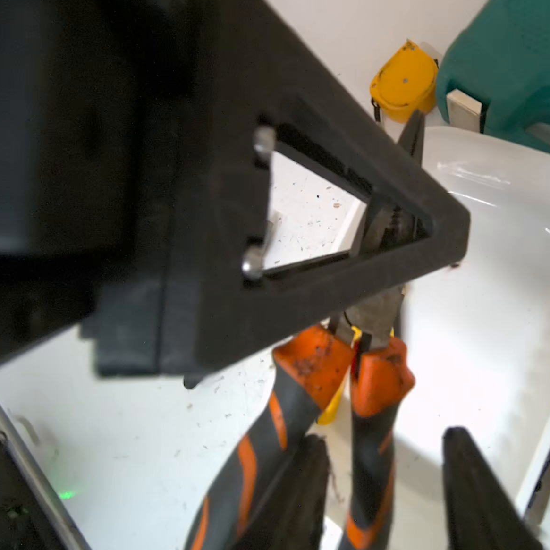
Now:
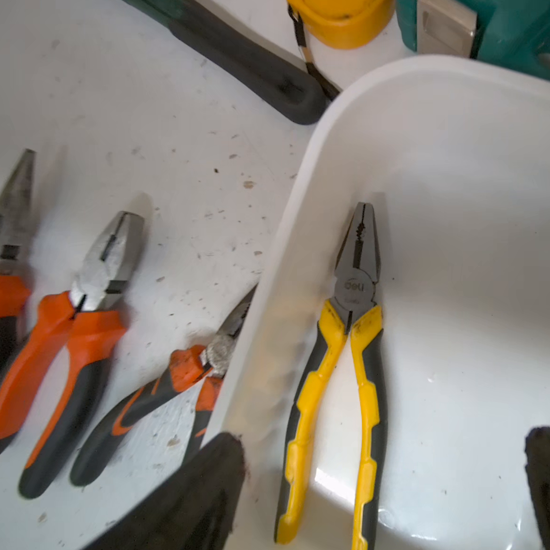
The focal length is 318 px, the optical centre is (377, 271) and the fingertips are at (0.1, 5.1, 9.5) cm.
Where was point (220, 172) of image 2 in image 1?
[320, 197]
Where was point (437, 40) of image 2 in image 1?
[460, 118]
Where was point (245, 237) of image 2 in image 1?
[331, 238]
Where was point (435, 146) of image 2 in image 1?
[459, 183]
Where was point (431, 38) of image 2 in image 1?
[457, 116]
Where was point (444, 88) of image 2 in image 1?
[457, 148]
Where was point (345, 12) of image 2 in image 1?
[405, 102]
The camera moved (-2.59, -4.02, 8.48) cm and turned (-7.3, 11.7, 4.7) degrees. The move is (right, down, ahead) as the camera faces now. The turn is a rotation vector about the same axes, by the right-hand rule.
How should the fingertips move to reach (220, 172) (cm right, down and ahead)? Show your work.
Same point in image 1: (320, 197)
Lens distortion: small, but non-square pixels can throw off triangulation
Depth by eye ≈ 19.6 cm
Right of the camera ≈ -9.8 cm
Down from the camera ≈ -5.7 cm
From the fingertips = (right, down, depth) − fingertips = (-9.8, -5.7, 19.6) − (0.1, 5.1, 9.5) = (-9.9, -10.8, 10.1) cm
Between the fingers? no
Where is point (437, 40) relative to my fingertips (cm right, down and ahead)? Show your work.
Same point in image 1: (460, 118)
Lens distortion: small
Without the rotation = (460, 118) rotated by (7.3, -11.7, -4.7) degrees = (382, 66)
Shift in x = 382 − 437 = -55 px
Pixels from centre = 382 − 377 = 5 px
Depth = (focal length × move right − pixels from centre × move ahead) / shift = (318 × (-2.59) − 5 × 8.48) / (-55) = (-823.62 − 42.4) / (-55) = -866.02 / (-55) = 15.7 cm
Right of the camera ≈ 2.9 cm
Down from the camera ≈ -10.6 cm
From the fingertips = (right, down, depth) − fingertips = (2.9, -10.6, 15.7) − (0.1, 5.1, 9.5) = (2.8, -15.7, 6.2) cm
Between the fingers? no
